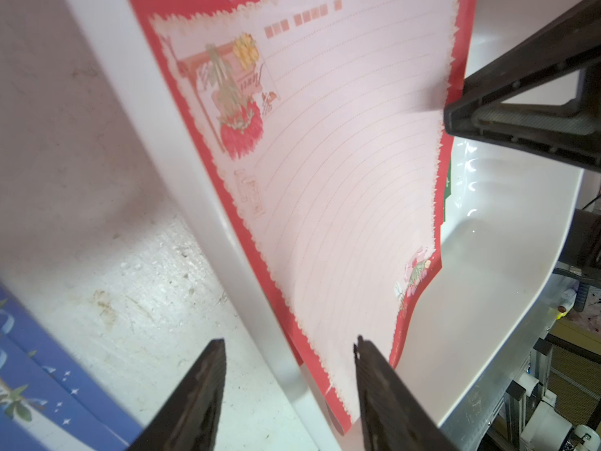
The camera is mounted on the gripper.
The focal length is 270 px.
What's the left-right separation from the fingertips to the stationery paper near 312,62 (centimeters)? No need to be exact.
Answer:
1 centimeter to the right.
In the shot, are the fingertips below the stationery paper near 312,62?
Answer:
Yes.
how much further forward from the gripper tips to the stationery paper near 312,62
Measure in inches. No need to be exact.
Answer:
3 inches.
